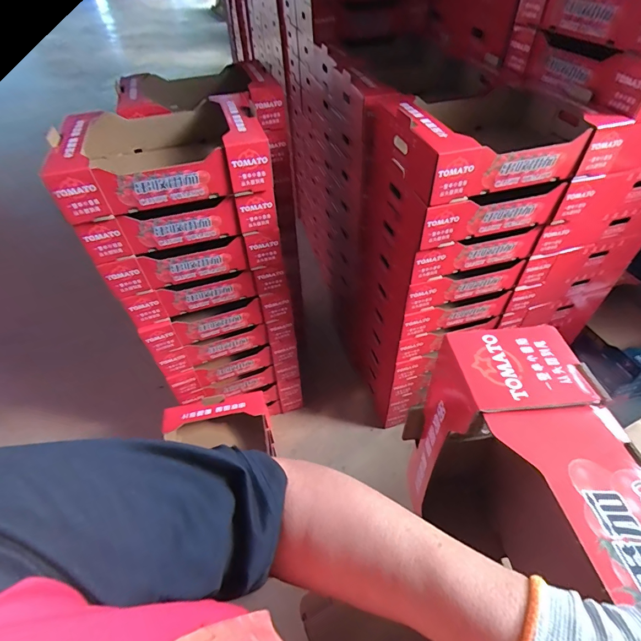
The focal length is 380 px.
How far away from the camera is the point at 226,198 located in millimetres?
778

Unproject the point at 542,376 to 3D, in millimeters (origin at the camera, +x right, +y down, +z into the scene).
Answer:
(177, 45, 303)

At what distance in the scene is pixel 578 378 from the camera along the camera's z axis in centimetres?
29.7

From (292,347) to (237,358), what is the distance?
0.570ft

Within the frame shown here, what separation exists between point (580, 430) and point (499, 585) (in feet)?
0.448

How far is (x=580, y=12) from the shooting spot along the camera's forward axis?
75.5 cm

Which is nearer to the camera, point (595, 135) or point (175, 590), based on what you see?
point (175, 590)

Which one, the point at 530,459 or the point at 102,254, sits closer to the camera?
the point at 530,459

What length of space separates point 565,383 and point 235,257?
746 millimetres

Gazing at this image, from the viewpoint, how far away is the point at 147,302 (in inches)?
35.75

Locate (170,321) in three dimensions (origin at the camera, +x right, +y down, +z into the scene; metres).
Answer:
(-0.381, 0.002, 0.964)

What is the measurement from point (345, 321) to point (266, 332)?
0.494 m

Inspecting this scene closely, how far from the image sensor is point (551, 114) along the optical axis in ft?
2.730

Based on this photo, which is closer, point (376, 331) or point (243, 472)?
point (243, 472)

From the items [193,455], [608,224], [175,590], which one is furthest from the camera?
[608,224]

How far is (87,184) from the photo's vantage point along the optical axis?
25.83 inches

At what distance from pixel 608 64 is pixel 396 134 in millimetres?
422

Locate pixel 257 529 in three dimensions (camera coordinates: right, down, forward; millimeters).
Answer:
(-37, 124, 224)

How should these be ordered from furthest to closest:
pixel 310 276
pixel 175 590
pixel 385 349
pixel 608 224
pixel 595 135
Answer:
pixel 310 276, pixel 385 349, pixel 608 224, pixel 595 135, pixel 175 590

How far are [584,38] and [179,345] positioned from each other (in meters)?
1.145

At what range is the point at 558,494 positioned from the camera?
241 mm

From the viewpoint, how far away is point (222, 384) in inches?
47.76

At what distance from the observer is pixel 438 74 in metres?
1.169
